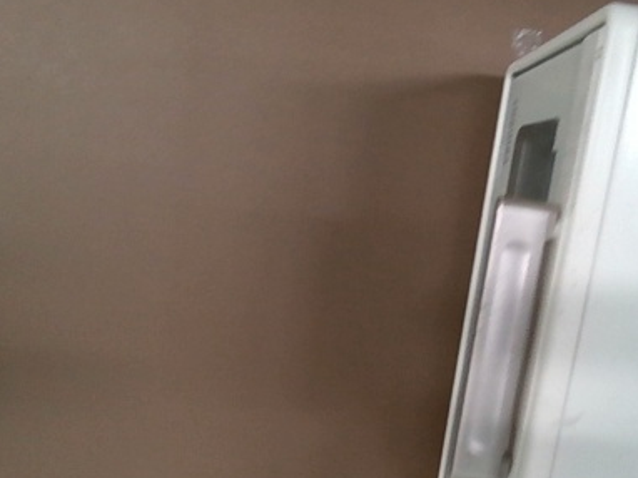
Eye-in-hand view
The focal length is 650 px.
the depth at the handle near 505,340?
Roughly 27.8 cm from the viewpoint.

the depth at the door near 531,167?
Roughly 33.0 cm from the viewpoint.

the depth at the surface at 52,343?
Roughly 48.3 cm from the viewpoint.

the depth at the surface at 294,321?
Roughly 47.5 cm from the viewpoint.

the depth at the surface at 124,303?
Roughly 47.8 cm from the viewpoint.

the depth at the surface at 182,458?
Roughly 49.0 cm from the viewpoint.

